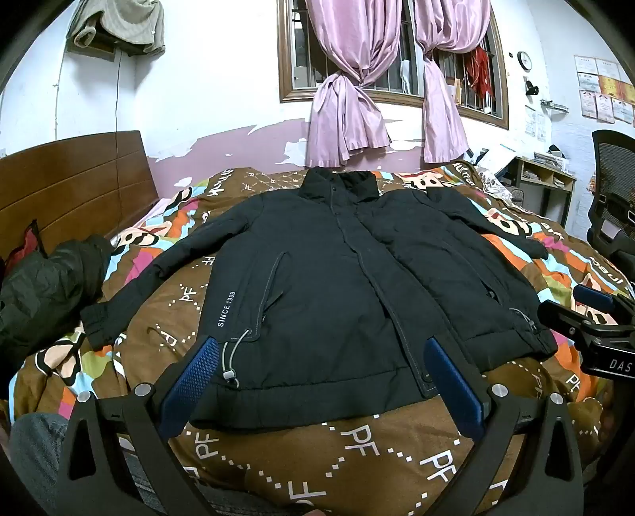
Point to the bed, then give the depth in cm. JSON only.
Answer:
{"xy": [357, 457], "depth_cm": 14.2}

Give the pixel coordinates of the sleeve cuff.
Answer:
(99, 322)

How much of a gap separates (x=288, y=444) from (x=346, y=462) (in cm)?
4.9

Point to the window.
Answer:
[411, 66]

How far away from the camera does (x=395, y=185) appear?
0.775m

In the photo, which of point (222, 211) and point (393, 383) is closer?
point (393, 383)

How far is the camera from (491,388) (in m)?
0.061

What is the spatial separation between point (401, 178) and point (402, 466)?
4.253ft

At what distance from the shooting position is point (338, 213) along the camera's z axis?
63.0 cm

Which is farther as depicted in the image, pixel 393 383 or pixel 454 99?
pixel 454 99

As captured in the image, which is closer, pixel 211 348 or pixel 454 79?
pixel 211 348

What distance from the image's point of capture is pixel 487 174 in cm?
115.0

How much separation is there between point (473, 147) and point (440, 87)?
51.7 centimetres

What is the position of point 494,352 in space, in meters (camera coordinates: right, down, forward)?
(0.177, 0.086, 0.188)

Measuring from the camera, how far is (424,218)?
519 millimetres

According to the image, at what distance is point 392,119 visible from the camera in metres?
1.243

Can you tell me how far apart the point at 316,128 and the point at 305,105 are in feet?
0.537

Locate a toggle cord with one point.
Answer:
[232,357]

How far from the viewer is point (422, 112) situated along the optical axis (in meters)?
1.228

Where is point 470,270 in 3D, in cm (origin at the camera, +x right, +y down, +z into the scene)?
(23.9, 0.6, 33.1)

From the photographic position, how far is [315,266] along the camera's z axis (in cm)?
33.6

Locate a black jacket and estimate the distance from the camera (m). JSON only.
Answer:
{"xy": [330, 286], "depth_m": 0.287}
